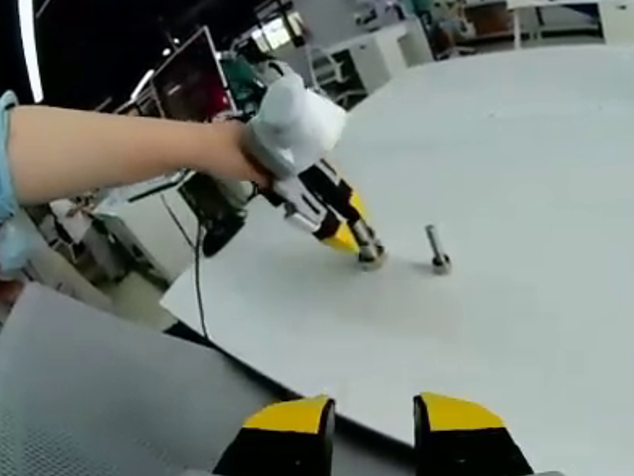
[request] Checking: how far is the stud at (434,248) from my camera right now?
[reply] Roughly 0.333 meters from the viewpoint.
[request] How far apart, point to point, are the stud at (434,248) and the white bench at (594,277)?
[reply] Best guess: 0.168 meters.
[request] Does the white bench at (594,277) fall at a range of less than 0.44 meters from the camera?
[reply] yes
[request] Is it the case that the spot at pixel (528,199) lies farther from the camera than the spot at pixel (574,54)?
[reply] no
[request] How far apart are the spot at pixel (526,298) and the spot at pixel (574,54) in real space, point to point?
[reply] Just about 0.900 meters.
[request] Range to the spot at pixel (526,298)?
[reply] The camera is 0.269 meters from the spot at pixel (526,298).
[request] Camera distance of the spot at pixel (144,308)?
[reply] About 2.563 meters from the camera.
[request] which is nearer, the spot at pixel (532,378) or the spot at pixel (406,44)
[reply] The spot at pixel (532,378) is in front.
